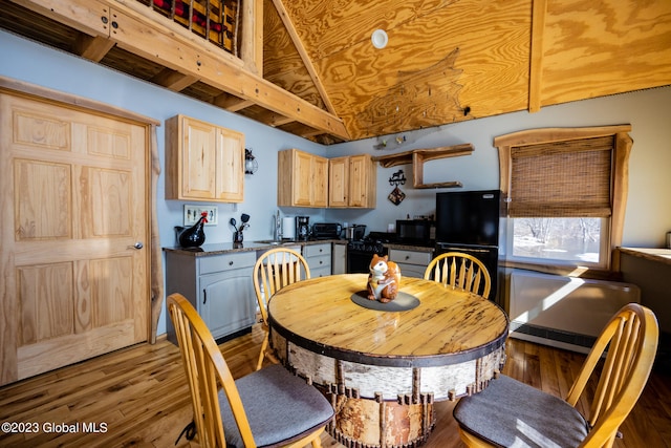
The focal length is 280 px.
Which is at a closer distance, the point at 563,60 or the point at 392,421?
the point at 392,421

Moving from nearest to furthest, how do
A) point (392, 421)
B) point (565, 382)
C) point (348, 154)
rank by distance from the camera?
point (392, 421) → point (565, 382) → point (348, 154)

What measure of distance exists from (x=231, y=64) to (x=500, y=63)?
2611mm

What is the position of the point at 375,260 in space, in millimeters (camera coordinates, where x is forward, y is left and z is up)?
(1445, -210, -191)

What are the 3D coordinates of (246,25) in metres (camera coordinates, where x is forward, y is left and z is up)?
(2.76, 0.88, 1.97)

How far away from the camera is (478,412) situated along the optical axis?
3.53 feet

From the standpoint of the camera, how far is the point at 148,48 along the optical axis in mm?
2043

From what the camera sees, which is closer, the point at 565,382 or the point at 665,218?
the point at 565,382

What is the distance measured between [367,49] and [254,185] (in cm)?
207

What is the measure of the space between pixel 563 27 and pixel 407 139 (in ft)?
6.03

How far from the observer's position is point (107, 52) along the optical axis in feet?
7.15

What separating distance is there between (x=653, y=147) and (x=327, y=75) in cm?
335

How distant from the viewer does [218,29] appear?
2605 millimetres

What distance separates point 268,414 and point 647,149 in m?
3.67

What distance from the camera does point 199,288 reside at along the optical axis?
96.7 inches

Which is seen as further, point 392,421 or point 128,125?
point 128,125

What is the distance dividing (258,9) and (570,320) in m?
4.30

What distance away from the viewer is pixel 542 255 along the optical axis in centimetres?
305

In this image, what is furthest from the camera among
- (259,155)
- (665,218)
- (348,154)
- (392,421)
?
(348,154)

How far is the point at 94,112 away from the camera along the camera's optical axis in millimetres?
2264

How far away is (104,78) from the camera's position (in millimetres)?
2285

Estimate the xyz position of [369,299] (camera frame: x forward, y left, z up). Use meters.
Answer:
(1.47, -0.18, -0.40)

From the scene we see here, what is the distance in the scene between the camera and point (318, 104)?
3.93m
